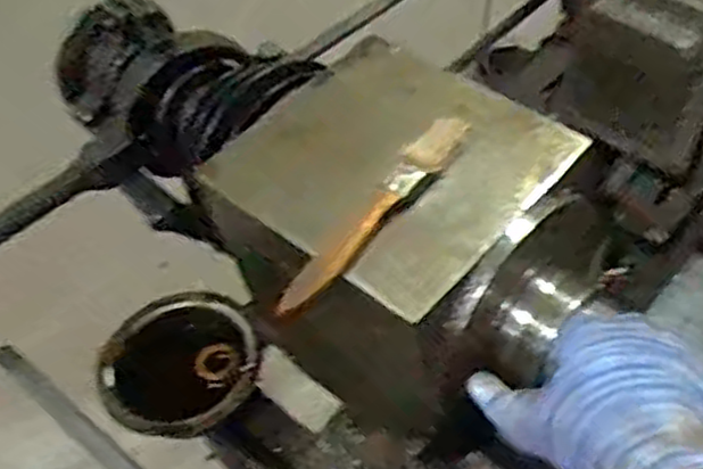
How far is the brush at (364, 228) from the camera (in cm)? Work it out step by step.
Edges: (462, 118), (274, 315)
Real span across the line of sight ≈ 14.6 cm
Span in pixels = √((462 - 274)² + (315 - 118)²) = 272 px
Focal length ≈ 840 px
Depth = focal length × real span / span in pixels = 840 × 14.6 / 272 = 45.1 cm
